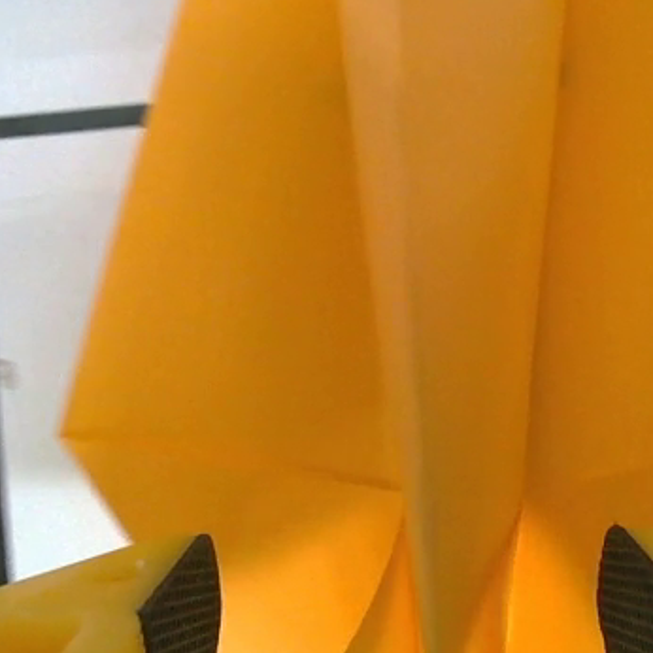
Relative to my gripper, is the orange-yellow paper seen at [512, 348] on the left or the right?
Answer:
right
How much farther forward along the tool axis is the orange-yellow paper seen at [512, 348] than the fingertips?
Answer:
4.0 cm
